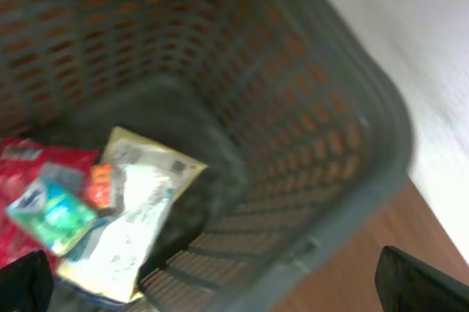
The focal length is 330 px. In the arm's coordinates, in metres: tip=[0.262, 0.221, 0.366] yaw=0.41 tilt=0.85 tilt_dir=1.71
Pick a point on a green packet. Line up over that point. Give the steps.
Green packet: at (47, 210)
Going straight down, the gripper lands at: (136, 267)
Error right in the picture ≈ -0.094 m
Error up in the picture ≈ 0.053 m
Picture right, in the arm's axes = (cos(yaw), sin(yaw)) = (cos(0.41), sin(0.41)) = (0.917, 0.399)
Picture up, in the arm's axes = (-sin(yaw), cos(yaw)) = (-0.399, 0.917)
Move = error right · picture right + error up · picture up = -0.094 · (0.917, 0.399) + 0.053 · (-0.399, 0.917) = (-0.107, 0.011) m
Goal = tip + move = (0.262, 0.221) + (-0.107, 0.011) = (0.155, 0.232) m
Distance to move = √((-0.107)² + 0.011²) = 0.108 m
Lined up before the move (within 0.02 m)? 0.108 ≥ 0.02, so no
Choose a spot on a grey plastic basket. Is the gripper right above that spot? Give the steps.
Grey plastic basket: at (202, 56)
Going straight down, the gripper lands at: (136, 267)
Error right in the picture ≈ 0.061 m
Error up in the picture ≈ 0.265 m
Picture right, in the arm's axes = (cos(yaw), sin(yaw)) = (cos(0.41), sin(0.41)) = (0.917, 0.399)
Picture up, in the arm's axes = (-sin(yaw), cos(yaw)) = (-0.399, 0.917)
Move = error right · picture right + error up · picture up = 0.061 · (0.917, 0.399) + 0.265 · (-0.399, 0.917) = (-0.050, 0.267) m
Goal = tip + move = (0.262, 0.221) + (-0.050, 0.267) = (0.212, 0.488) m
Distance to move = √((-0.050)² + 0.267²) = 0.272 m
Lined up (within 0.02 m)? 0.272 ≥ 0.02, so no
